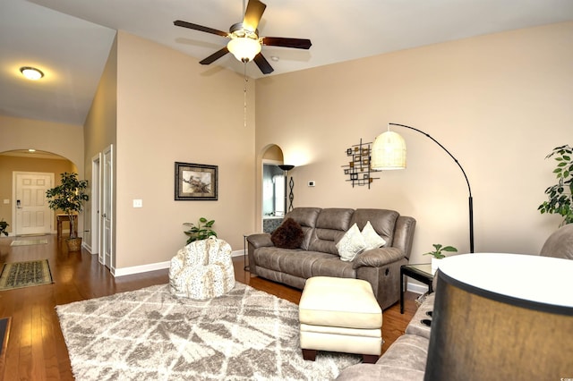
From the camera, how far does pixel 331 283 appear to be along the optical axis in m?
2.51

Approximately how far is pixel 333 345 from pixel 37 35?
577 cm

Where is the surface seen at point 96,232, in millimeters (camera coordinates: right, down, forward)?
(-3895, 871, 6059)

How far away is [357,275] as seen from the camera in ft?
10.4

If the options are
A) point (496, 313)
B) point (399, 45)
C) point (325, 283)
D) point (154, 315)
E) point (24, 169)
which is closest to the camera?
point (496, 313)

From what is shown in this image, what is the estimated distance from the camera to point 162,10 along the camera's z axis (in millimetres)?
3756

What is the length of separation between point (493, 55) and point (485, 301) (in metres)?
4.03

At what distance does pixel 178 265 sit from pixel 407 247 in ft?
9.05

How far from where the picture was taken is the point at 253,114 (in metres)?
6.26

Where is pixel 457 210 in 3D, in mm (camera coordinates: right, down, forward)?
(2064, 244, 3582)

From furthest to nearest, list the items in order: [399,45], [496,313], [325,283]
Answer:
1. [399,45]
2. [325,283]
3. [496,313]

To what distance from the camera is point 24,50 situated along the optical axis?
4762mm

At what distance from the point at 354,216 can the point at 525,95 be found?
2333 millimetres

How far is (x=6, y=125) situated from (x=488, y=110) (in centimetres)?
980

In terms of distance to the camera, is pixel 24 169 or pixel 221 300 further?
pixel 24 169

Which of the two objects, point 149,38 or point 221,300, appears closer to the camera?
point 221,300

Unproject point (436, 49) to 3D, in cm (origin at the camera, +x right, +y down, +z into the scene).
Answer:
(191, -179, 377)

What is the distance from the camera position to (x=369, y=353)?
2070 mm

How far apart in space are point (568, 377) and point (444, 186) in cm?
378

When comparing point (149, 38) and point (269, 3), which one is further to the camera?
point (149, 38)

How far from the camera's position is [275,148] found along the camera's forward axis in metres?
6.94

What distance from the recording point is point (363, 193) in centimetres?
444

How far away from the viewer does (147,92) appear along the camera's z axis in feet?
15.4
